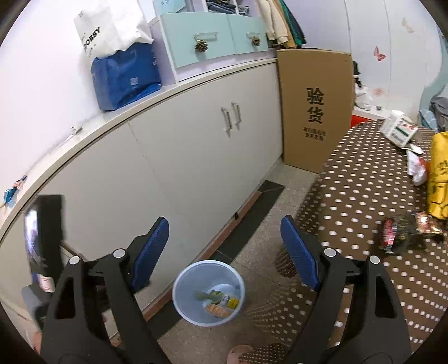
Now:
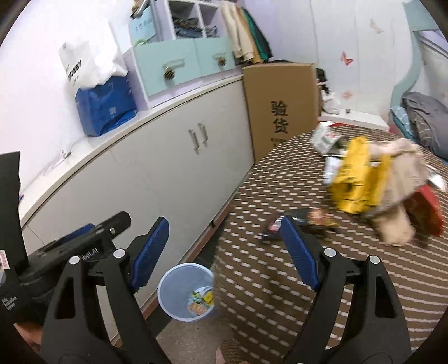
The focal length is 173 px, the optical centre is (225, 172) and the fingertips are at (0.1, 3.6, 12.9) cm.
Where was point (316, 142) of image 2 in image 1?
[388, 132]
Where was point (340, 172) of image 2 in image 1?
[440, 169]
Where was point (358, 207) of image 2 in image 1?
[443, 211]
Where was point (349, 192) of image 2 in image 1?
[434, 194]
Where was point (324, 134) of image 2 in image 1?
[399, 124]
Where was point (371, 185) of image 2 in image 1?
out of view
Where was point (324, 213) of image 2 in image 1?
[427, 218]
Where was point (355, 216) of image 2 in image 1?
[441, 221]
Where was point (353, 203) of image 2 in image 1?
[438, 207]
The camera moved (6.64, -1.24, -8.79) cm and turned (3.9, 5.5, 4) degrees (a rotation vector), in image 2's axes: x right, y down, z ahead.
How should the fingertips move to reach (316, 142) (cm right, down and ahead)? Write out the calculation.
Same point in image 1: (388, 132)
Lens distortion: too large to triangulate
Estimated depth ≈ 29.5 cm
Right of the camera ≈ 17.4 cm
Down from the camera ≈ -5.8 cm
Offset = (right, down, depth) − fingertips = (17.4, -5.8, 29.5) − (0.1, 3.6, 12.9) = (17.3, -9.4, 16.6) cm
Would the fingertips close on that exact spot? no
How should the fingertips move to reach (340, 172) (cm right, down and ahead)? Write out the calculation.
Same point in image 1: (440, 169)
Lens distortion: too large to triangulate
Estimated depth ≈ 16.7 cm
Right of the camera ≈ 13.2 cm
Down from the camera ≈ 0.0 cm
Offset = (right, down, depth) − fingertips = (13.2, 0.0, 16.7) − (0.1, 3.6, 12.9) = (13.1, -3.6, 3.8) cm
Would the fingertips close on that exact spot? no
